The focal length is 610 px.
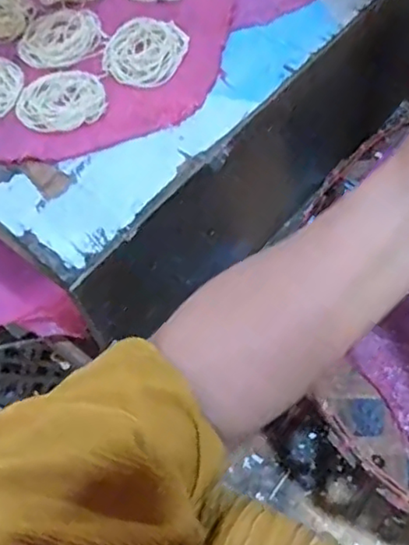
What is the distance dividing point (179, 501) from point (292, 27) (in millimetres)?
455

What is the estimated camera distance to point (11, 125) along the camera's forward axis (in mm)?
533

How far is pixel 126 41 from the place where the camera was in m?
0.566

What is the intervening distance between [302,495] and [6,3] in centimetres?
55.2

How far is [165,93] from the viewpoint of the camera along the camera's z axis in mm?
539

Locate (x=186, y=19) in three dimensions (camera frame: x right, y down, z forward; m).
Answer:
(-0.015, -0.231, 0.574)

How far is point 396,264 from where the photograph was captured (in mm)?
292

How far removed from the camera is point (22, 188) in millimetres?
502

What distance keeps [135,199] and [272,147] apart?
0.168 m

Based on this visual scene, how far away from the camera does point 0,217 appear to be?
0.490 metres

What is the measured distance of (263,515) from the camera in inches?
12.59

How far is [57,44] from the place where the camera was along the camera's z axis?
1.883 feet

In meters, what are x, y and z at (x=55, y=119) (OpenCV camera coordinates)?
(-0.124, -0.128, 0.531)

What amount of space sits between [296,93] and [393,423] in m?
0.312

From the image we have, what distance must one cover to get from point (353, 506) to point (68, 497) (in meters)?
0.420

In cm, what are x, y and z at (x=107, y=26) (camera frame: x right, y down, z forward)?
(-8.6, -22.3, 57.5)

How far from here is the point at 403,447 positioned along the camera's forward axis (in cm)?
40.8

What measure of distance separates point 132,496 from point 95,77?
0.404m
